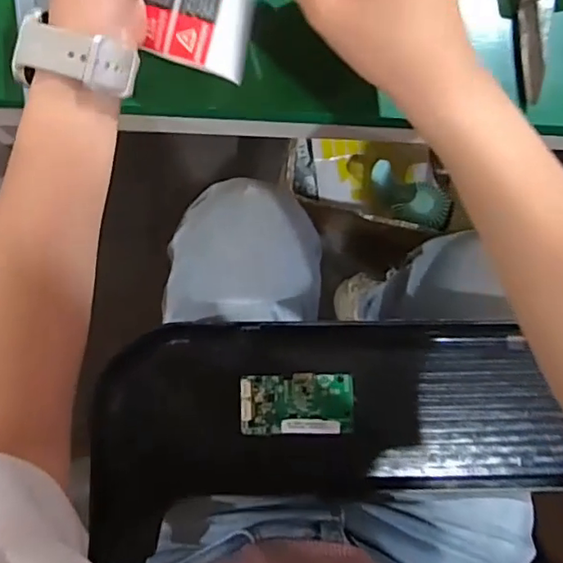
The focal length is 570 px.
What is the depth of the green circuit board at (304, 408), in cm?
48.7
